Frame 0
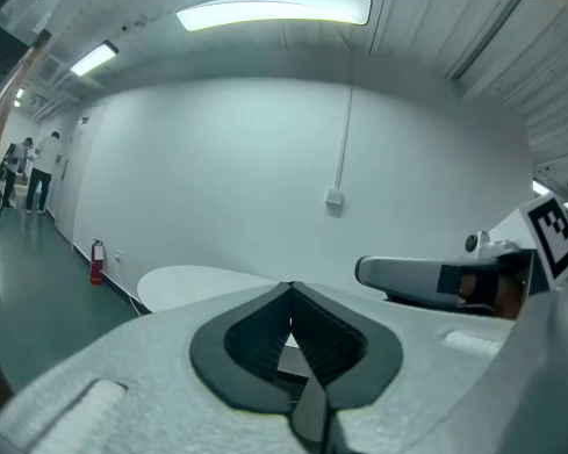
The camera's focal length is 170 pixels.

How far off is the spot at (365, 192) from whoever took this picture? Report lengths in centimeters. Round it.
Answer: 100 centimetres
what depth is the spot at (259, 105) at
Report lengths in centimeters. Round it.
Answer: 110 centimetres
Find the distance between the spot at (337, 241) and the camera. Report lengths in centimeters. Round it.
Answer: 105 centimetres
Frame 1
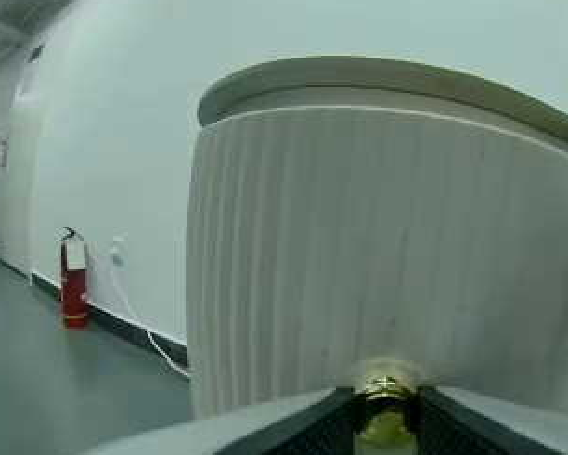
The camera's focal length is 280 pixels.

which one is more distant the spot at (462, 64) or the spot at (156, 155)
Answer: The spot at (156, 155)
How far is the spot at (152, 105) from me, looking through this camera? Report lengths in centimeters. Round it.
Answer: 127 centimetres
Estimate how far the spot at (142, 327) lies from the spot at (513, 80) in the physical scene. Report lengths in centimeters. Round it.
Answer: 173 centimetres
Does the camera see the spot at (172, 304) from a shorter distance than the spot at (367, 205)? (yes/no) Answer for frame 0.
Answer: Yes
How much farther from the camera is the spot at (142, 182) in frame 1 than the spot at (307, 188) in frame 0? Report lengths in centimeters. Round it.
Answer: 21 centimetres
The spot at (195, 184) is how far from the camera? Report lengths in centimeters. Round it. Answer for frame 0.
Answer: 120 centimetres
